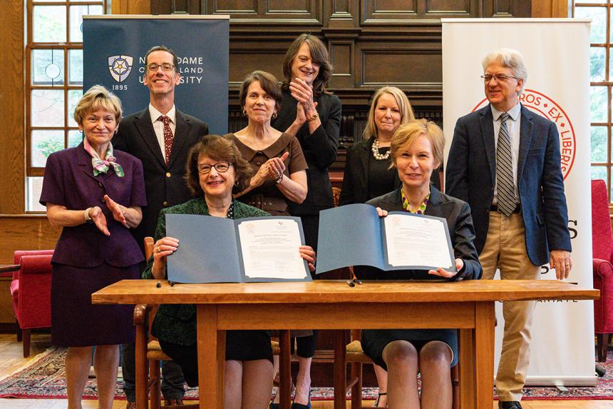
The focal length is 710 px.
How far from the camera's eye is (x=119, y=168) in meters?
3.08

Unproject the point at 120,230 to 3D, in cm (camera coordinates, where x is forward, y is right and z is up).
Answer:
(303, -80, -11)

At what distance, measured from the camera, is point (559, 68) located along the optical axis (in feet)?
13.7

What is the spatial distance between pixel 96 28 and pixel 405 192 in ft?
8.24

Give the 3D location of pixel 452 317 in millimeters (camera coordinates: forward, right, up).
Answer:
(2199, 456, -353)

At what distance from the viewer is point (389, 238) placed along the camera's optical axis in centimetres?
230

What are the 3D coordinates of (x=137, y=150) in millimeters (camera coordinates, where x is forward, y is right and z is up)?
(3479, -833, 263)

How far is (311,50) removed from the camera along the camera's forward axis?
3.53 metres

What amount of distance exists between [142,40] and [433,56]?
259 cm

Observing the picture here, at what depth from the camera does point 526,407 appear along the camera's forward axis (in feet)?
12.2

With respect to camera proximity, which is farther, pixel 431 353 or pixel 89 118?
pixel 89 118

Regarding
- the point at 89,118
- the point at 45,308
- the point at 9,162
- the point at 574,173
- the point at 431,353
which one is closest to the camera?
the point at 431,353

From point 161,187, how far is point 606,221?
3.59m

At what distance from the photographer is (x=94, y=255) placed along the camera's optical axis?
117 inches

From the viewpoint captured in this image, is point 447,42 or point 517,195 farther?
point 447,42

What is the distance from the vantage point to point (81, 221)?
2.90 m

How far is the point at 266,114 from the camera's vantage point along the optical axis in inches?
127

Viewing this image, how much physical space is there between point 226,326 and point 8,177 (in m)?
4.71

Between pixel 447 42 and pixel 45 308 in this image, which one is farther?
pixel 45 308

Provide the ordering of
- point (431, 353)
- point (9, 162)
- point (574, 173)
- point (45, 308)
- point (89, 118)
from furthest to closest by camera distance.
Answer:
point (9, 162) > point (45, 308) > point (574, 173) > point (89, 118) > point (431, 353)

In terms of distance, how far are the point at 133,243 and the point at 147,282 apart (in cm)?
80

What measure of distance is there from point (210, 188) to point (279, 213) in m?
0.64

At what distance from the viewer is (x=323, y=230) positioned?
92.8 inches
